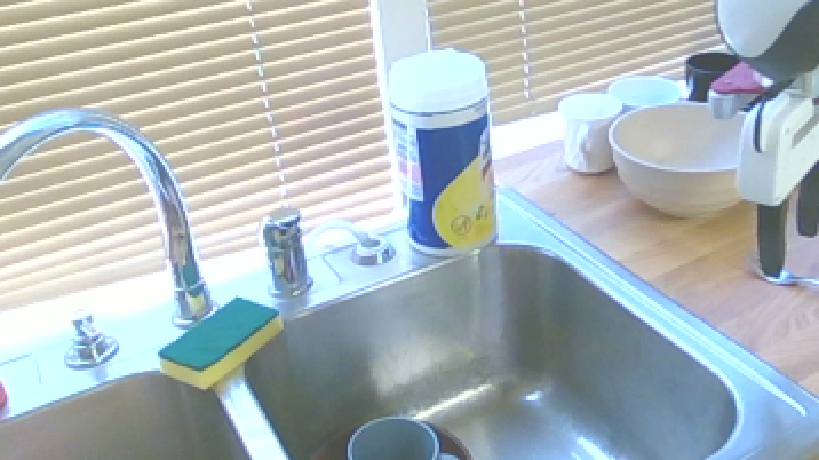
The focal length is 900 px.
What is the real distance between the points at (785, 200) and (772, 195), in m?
0.054
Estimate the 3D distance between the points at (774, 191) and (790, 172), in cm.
3.2
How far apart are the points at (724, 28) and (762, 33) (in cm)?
3.7
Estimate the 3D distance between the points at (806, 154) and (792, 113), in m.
0.063
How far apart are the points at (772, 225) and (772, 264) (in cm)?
4.4
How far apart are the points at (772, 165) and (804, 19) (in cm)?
16.8
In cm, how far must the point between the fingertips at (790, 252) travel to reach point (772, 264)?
5.2
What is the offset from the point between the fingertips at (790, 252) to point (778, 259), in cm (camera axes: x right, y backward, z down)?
-2.6, 4.9, -0.1
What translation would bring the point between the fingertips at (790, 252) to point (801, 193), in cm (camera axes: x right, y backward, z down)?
1.6, -1.6, -5.4
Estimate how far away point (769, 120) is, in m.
0.705
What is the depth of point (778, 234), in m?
0.772
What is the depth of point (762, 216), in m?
0.772
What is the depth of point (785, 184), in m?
0.730
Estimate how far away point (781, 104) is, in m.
0.723
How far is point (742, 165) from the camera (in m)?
0.721
